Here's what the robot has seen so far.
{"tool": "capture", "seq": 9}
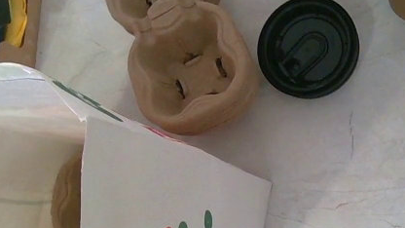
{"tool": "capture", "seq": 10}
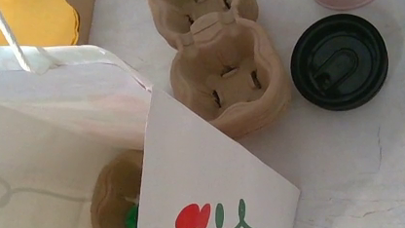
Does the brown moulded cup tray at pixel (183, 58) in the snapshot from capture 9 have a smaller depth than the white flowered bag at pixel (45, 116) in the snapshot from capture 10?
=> no
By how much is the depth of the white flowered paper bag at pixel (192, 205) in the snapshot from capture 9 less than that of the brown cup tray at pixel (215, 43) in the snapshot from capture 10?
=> 17.2cm
